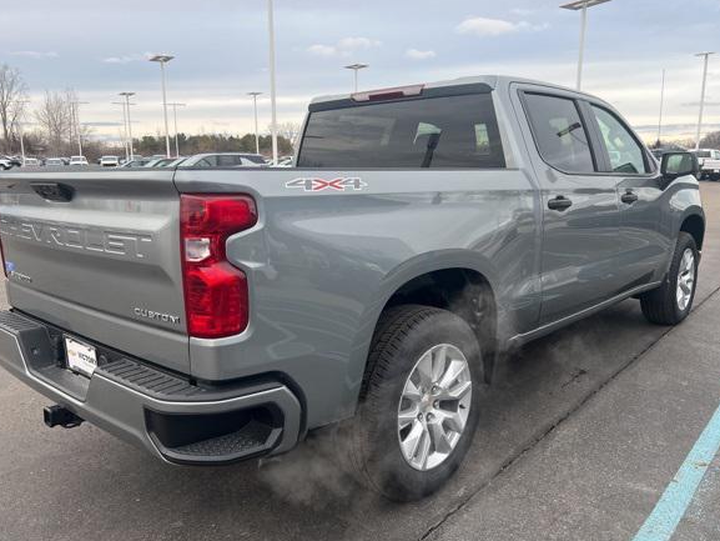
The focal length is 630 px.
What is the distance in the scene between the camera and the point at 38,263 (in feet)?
9.01

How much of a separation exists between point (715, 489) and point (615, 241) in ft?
5.56

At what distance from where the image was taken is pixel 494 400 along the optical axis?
387cm

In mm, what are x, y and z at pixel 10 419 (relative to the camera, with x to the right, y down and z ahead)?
(-2071, 880, 3706)

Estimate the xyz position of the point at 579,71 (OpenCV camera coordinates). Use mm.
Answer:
(9759, -8817, 27815)

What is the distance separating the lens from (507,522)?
260cm

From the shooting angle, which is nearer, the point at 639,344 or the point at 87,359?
the point at 87,359

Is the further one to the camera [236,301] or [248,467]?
[248,467]

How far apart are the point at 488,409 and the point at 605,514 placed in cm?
113

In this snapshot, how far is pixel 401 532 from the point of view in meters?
2.55

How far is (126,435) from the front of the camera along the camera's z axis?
2.17 meters

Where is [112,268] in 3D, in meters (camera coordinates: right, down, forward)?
(-0.90, -0.01, 2.28)

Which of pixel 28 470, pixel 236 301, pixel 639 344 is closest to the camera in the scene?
pixel 236 301

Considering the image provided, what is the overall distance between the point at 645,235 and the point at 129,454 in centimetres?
367

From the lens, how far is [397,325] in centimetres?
262

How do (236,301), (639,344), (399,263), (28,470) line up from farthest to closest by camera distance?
(639,344)
(28,470)
(399,263)
(236,301)

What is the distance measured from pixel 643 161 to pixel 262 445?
3716 mm

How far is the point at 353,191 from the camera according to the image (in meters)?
2.35

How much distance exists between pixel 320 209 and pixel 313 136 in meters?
2.13

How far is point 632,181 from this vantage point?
13.9 ft

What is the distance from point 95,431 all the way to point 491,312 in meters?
2.32

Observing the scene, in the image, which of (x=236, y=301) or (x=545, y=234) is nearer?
(x=236, y=301)

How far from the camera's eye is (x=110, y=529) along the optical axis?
2.63m
